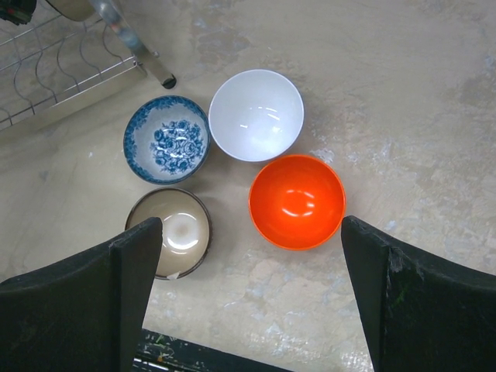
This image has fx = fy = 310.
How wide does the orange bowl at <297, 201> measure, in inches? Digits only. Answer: 4
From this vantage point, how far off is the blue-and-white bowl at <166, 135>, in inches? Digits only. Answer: 17
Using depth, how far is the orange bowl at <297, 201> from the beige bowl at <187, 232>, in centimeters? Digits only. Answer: 16
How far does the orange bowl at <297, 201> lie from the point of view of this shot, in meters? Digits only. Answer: 0.39
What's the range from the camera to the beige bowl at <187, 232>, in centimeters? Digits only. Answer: 42
